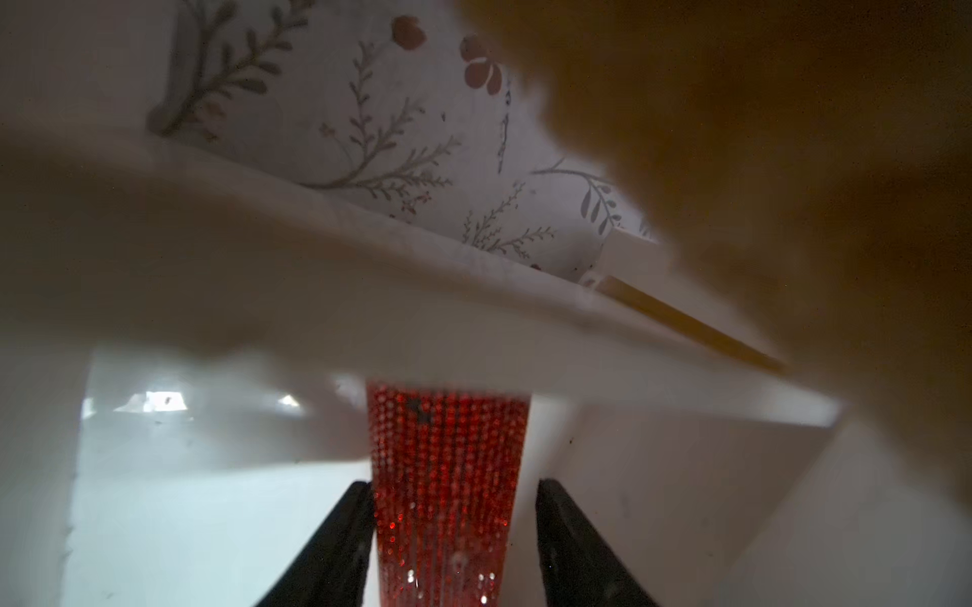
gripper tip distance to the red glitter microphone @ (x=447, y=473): 0.025 metres.
